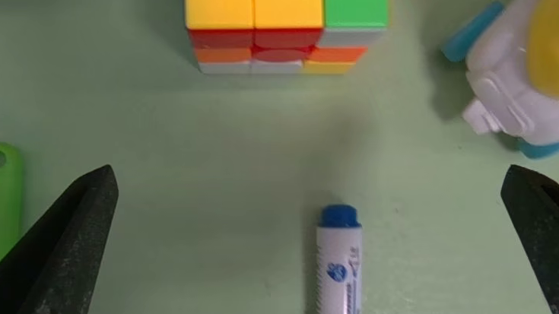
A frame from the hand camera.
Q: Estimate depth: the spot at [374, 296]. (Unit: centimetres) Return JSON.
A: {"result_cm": 18.7}
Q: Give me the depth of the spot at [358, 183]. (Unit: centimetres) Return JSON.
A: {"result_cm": 18.9}
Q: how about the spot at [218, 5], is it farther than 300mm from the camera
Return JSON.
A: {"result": false}
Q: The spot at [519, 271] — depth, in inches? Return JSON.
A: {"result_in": 7.6}
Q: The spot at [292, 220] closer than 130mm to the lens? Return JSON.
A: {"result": false}
